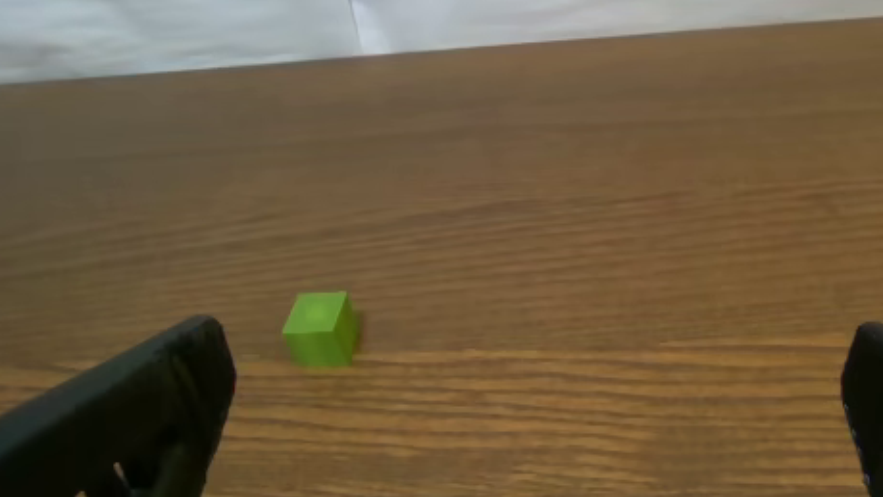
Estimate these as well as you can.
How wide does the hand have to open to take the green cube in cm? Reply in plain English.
To grasp the green cube, the gripper must open about 3.5 cm.
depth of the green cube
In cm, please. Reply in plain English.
In this image, the depth of the green cube is roughly 30.6 cm.
